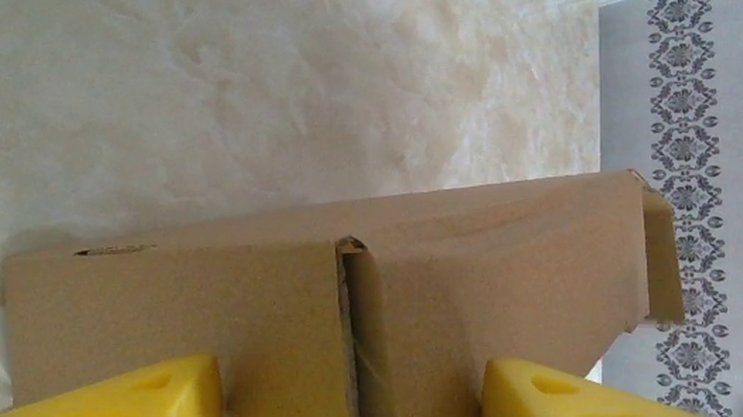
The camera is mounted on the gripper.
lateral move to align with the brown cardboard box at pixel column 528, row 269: right by 4 cm
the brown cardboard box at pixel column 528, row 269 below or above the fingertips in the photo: above
